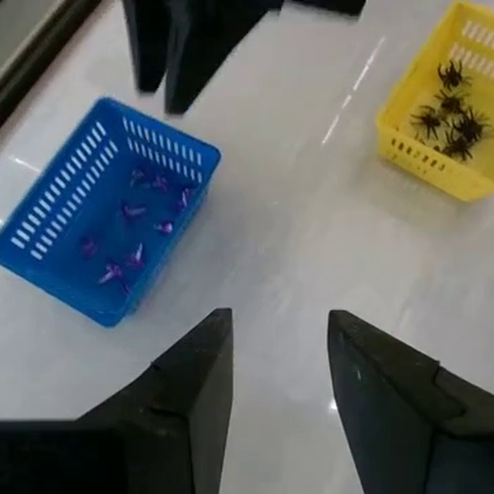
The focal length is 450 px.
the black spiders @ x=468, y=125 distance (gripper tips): 36.9 centimetres
